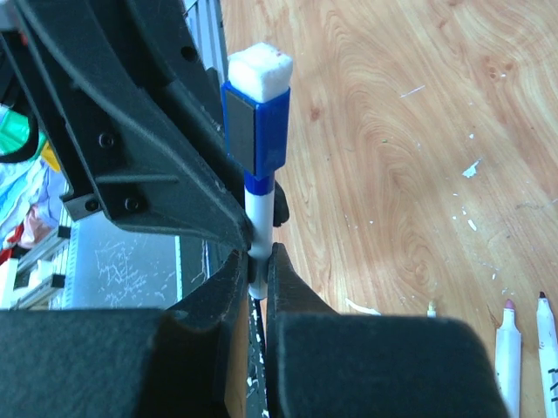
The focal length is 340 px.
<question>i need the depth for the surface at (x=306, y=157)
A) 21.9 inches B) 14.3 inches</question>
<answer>B)</answer>
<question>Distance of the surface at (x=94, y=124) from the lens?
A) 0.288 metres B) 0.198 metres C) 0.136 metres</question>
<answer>C)</answer>
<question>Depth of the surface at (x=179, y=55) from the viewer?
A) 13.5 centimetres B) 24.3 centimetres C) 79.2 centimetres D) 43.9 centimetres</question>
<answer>A)</answer>
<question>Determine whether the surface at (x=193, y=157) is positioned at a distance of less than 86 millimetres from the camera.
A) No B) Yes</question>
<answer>A)</answer>
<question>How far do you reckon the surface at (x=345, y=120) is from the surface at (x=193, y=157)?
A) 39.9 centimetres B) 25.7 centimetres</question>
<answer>B)</answer>
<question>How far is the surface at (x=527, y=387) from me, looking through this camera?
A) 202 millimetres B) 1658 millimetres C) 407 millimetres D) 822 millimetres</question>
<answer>A)</answer>
